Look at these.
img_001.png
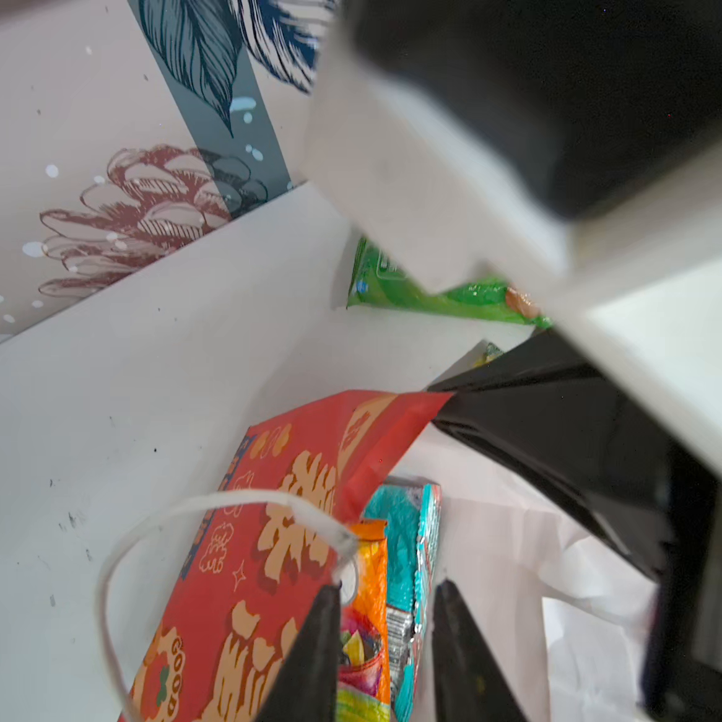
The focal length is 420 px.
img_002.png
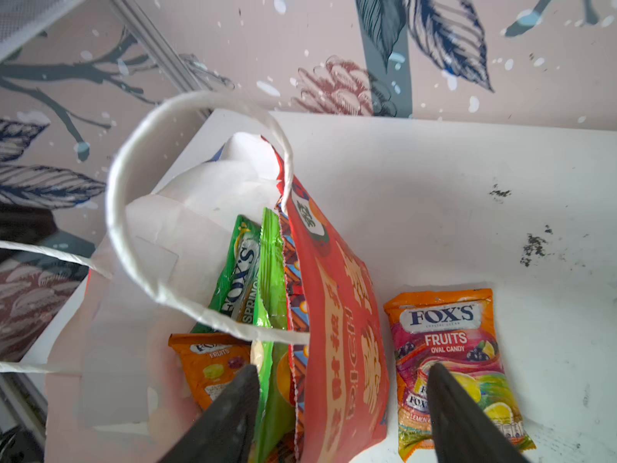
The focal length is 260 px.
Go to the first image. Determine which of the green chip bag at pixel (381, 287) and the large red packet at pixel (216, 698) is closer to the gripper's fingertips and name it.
The large red packet

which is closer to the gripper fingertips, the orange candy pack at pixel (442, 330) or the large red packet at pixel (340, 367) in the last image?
The large red packet

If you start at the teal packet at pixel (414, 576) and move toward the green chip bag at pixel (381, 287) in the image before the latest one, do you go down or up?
Up

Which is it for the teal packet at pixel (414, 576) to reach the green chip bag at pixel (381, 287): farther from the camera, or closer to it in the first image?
Farther

